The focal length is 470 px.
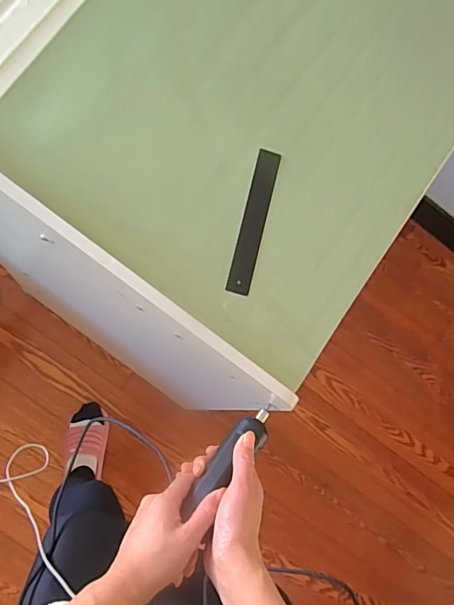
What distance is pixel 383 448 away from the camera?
124.0cm

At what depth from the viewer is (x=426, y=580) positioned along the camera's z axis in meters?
1.18

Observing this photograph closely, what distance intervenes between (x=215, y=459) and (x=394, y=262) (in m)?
1.08

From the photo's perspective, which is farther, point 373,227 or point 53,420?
point 53,420

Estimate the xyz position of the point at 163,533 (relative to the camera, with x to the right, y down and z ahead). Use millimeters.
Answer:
(-53, 194, 365)

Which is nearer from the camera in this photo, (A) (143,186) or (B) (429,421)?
(A) (143,186)

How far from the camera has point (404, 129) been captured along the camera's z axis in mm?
573

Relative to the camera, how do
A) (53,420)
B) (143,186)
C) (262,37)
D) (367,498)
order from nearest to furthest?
(143,186), (262,37), (53,420), (367,498)

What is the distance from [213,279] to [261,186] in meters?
0.11

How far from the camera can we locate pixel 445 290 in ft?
4.54

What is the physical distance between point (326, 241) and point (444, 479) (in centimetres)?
103.9

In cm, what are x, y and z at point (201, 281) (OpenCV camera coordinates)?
(-2.7, -1.8, 48.2)

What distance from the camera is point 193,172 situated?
0.51m

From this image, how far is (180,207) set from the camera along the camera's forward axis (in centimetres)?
50.4

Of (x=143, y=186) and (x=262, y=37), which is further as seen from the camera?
(x=262, y=37)

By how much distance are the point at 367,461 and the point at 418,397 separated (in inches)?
9.00

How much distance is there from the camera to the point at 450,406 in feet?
4.26

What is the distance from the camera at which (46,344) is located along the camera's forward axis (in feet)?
3.73

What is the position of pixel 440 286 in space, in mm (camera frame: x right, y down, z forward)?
(597, -32, 1382)

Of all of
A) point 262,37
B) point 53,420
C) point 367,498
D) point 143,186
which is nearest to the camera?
point 143,186

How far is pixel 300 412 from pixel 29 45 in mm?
974

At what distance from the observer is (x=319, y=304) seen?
0.49 m

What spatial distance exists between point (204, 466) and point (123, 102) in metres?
0.38
